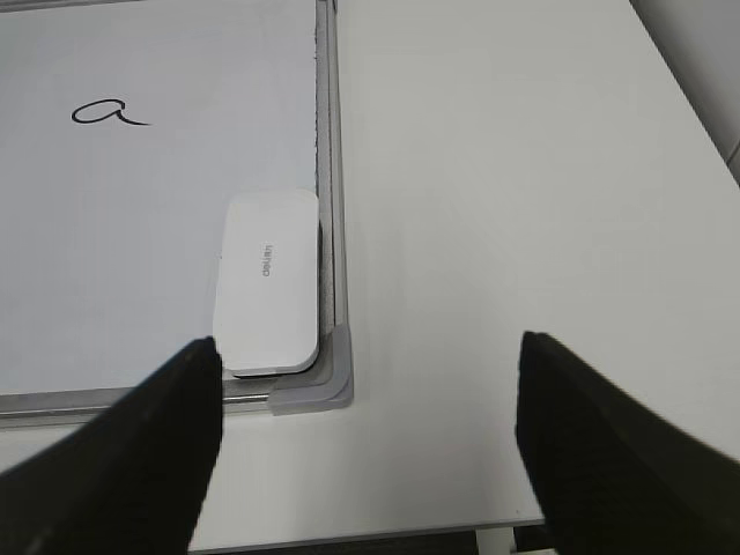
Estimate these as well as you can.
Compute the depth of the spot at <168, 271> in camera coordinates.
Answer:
38.7 centimeters
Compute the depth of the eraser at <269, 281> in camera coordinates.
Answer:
33.7 centimeters
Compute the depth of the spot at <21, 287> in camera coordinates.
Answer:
38.3 centimeters
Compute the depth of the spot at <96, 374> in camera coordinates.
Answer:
34.5 centimeters
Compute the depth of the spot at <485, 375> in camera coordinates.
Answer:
34.0 centimeters
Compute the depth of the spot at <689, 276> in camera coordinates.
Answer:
37.5 centimeters
